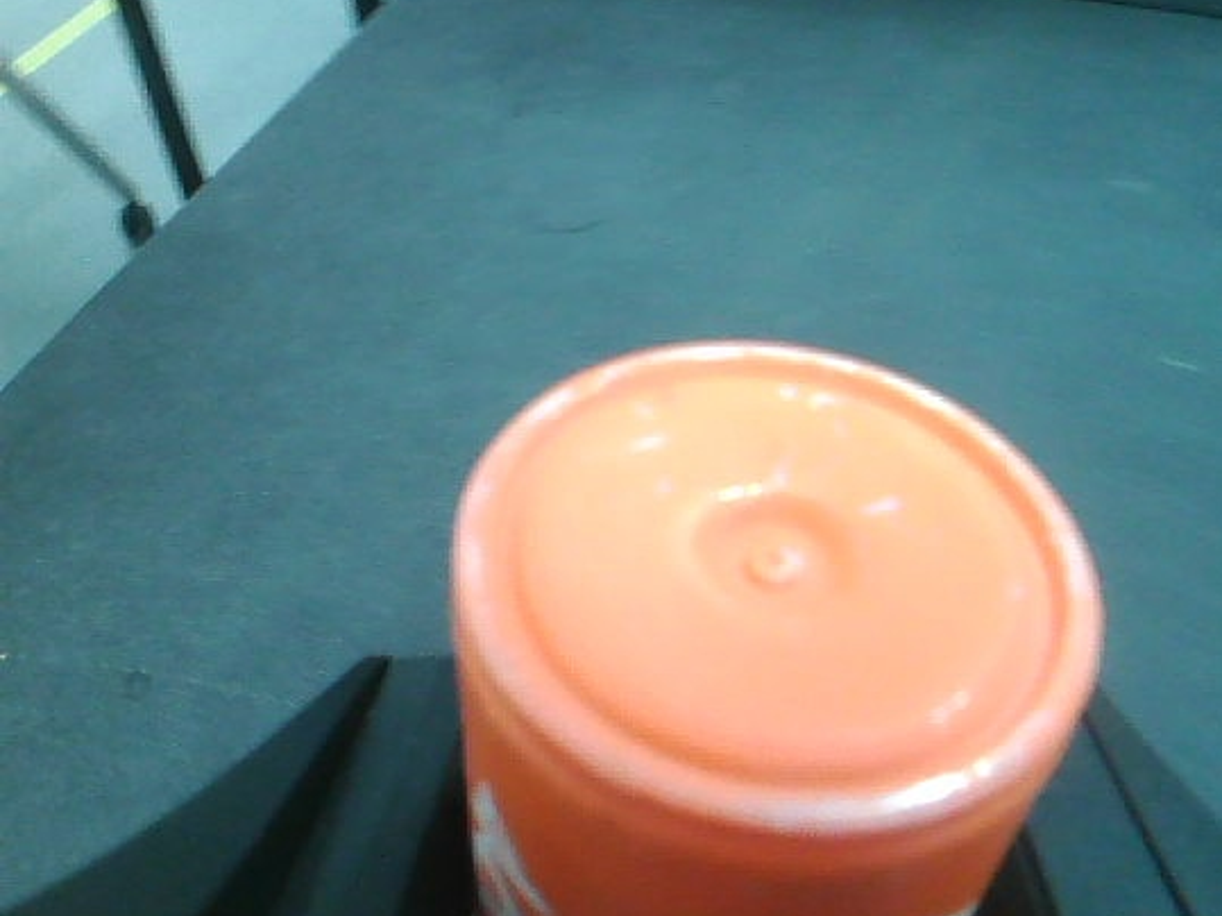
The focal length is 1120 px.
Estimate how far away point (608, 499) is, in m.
0.087
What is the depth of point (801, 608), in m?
0.081
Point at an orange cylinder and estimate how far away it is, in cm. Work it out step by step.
Position in the image: (778, 620)
Edge pixels: (459, 671), (1096, 671)
Apparent size = 1096 - 459 = 637 px
Actual size ~ 4.5 cm
Depth = focal length * actual size / apparent size = 1120 * 4.5 / 637 = 7.9 cm
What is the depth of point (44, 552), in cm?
38.4
